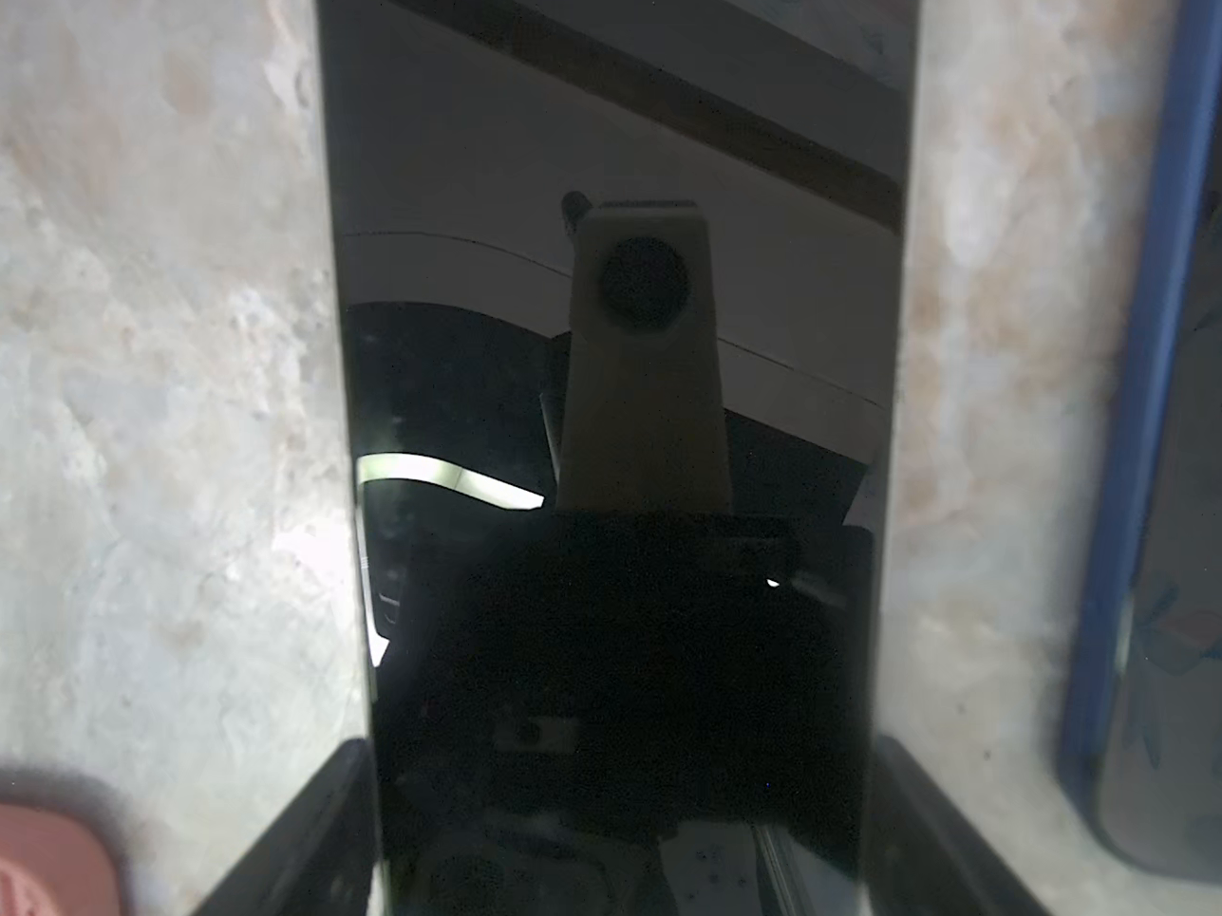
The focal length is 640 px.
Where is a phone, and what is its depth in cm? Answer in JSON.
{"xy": [617, 33], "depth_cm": 7.6}
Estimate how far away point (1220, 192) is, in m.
0.07
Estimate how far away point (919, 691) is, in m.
0.09
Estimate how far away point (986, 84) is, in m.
0.08
